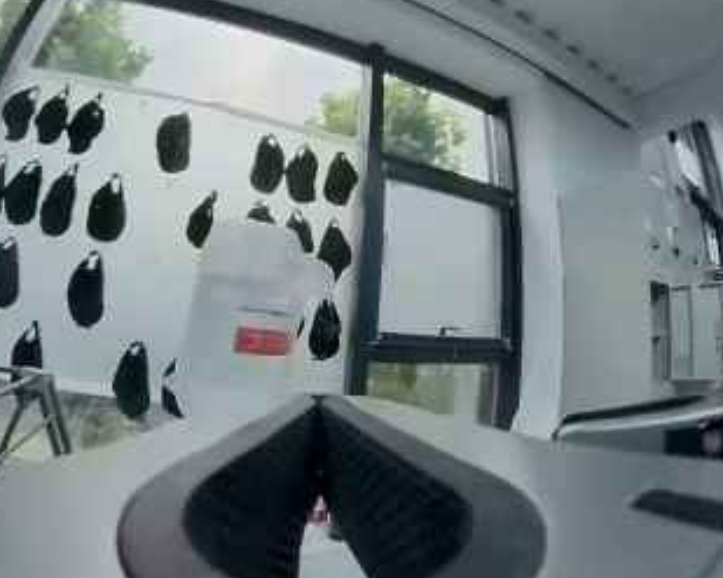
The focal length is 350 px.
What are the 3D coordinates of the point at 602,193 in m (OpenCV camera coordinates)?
(1.131, -0.402, 1.473)

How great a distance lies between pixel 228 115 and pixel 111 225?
2.165 feet

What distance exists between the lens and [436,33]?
1.477 m

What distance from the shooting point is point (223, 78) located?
1290 mm

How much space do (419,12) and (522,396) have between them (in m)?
1.962

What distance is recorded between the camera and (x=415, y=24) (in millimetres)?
1424

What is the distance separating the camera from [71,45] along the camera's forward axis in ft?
3.208

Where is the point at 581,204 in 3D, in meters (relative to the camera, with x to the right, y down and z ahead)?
(1.069, -0.369, 1.566)

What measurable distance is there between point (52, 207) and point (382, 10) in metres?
1.659

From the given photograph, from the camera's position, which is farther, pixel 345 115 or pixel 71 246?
pixel 345 115

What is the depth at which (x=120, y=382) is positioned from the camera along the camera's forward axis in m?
1.095

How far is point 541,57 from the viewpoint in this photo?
1.686m

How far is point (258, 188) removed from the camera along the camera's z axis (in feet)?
4.394

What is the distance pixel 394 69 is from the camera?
1658 mm

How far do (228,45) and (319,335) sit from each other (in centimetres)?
138.0

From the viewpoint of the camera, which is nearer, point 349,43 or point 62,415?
point 62,415

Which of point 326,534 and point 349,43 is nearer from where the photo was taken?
point 326,534

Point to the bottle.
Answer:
(251, 310)
